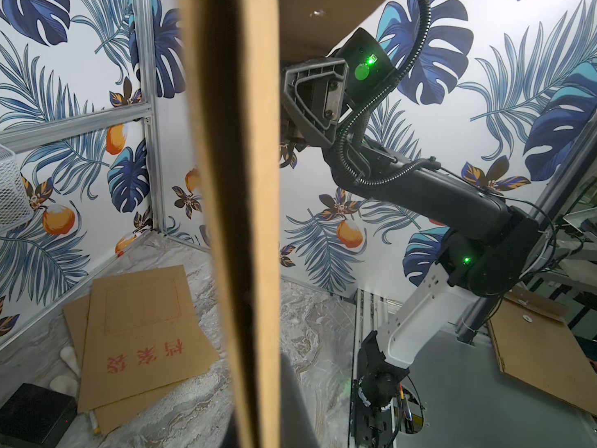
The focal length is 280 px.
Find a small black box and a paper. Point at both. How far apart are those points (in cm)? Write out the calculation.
Small black box: at (30, 424), depth: about 44.8 cm
Paper: at (147, 347), depth: about 61.5 cm
Offset across the image: about 12.3 cm
Depth offset = 61.5 - 44.8 = 16.7 cm
Straight-line distance = sqrt(offset across the image^2 + depth offset^2) = sqrt(12.3^2 + 16.7^2) = 20.7 cm
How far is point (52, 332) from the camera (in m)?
0.616
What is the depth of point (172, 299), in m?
0.737
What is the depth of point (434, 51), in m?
0.566
